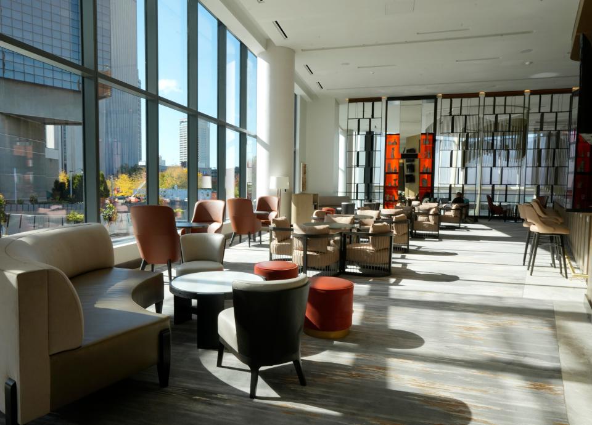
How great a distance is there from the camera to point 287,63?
447 inches

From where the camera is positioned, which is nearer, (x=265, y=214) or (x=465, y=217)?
(x=265, y=214)

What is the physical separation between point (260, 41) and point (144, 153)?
5.30m

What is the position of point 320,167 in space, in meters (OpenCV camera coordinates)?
(1.09, -1.97, 17.48)

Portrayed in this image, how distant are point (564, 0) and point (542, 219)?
5204 mm

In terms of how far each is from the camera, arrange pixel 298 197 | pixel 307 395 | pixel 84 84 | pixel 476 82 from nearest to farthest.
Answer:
pixel 307 395, pixel 84 84, pixel 298 197, pixel 476 82

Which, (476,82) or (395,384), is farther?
(476,82)

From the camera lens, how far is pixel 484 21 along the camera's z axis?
9.56 metres

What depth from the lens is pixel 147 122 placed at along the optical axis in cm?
706

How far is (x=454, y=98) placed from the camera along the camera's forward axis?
17062 millimetres

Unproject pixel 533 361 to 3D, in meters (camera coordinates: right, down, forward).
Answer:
(1.90, 1.19, 3.21)

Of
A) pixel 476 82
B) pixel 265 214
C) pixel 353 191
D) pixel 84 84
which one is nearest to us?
pixel 84 84

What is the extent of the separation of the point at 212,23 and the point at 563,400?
947 centimetres

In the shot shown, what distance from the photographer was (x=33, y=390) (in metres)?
1.99

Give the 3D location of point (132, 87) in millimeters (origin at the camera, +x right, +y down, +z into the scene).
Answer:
(-2591, -1986, 6352)

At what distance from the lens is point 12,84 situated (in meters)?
4.66

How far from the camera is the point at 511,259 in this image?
786 cm

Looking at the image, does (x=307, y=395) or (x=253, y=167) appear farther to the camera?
(x=253, y=167)

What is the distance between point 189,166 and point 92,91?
305 cm

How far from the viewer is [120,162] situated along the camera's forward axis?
21.3 feet

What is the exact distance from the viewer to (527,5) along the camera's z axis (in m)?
8.69

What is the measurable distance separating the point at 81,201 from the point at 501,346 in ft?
18.0

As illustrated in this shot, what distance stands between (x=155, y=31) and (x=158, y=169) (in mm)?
2395
